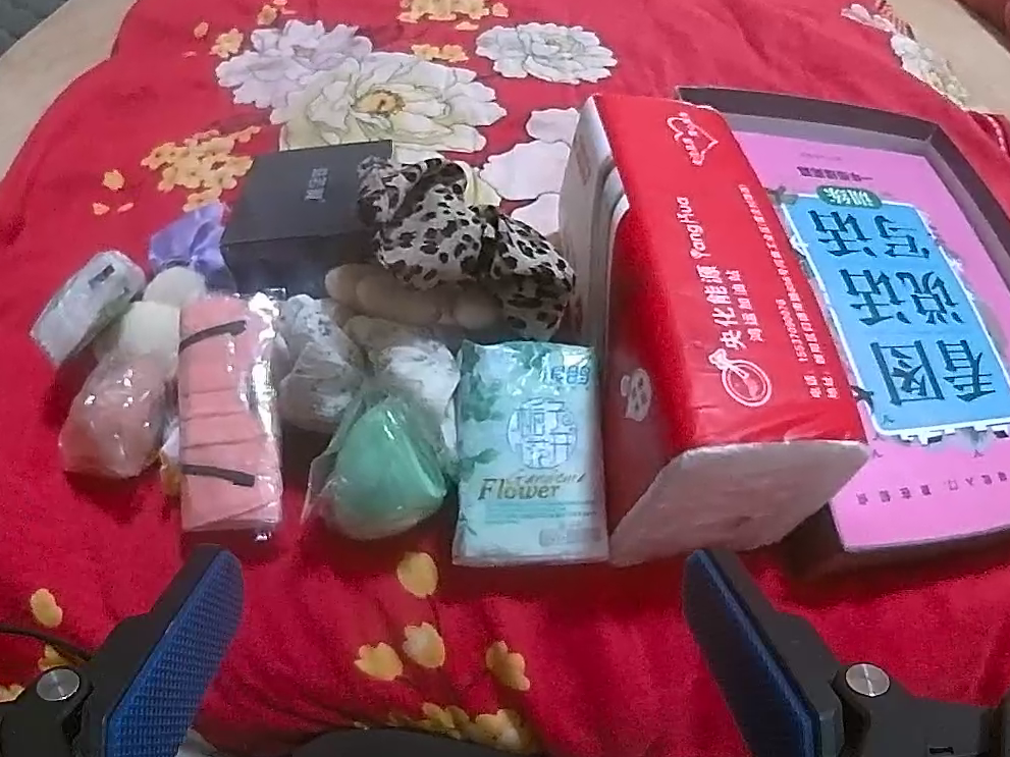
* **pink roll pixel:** x=229, y=432
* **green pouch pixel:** x=390, y=470
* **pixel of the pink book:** x=940, y=336
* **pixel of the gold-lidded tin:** no gold-lidded tin in this image
